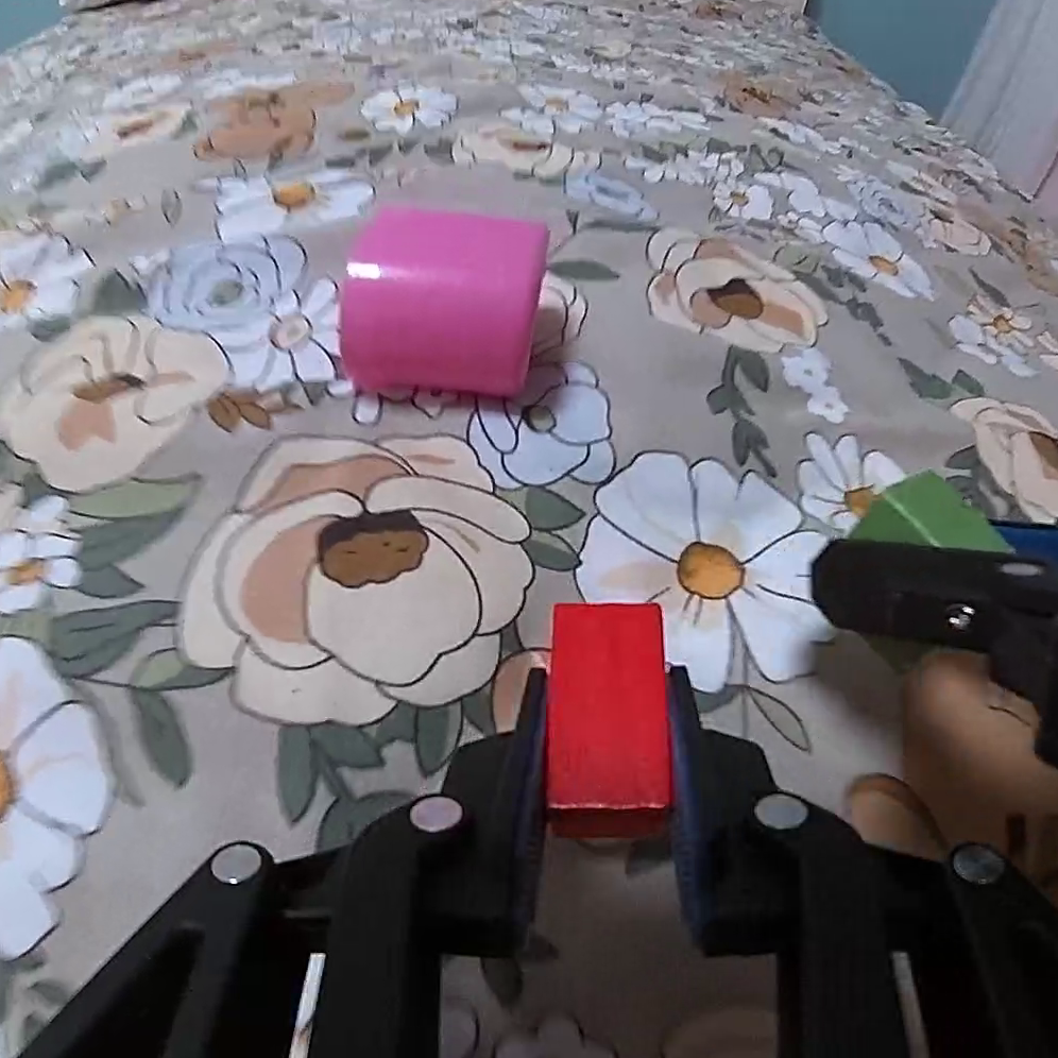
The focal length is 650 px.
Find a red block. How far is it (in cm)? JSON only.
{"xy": [608, 716], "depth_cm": 10.5}
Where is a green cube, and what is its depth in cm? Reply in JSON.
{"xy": [924, 509], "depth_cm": 12.1}
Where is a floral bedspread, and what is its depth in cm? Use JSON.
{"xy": [82, 529], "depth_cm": 13.5}
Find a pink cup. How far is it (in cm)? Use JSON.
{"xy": [441, 316], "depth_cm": 16.5}
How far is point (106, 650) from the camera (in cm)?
12.1
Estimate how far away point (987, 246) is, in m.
0.430
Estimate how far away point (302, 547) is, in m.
0.153
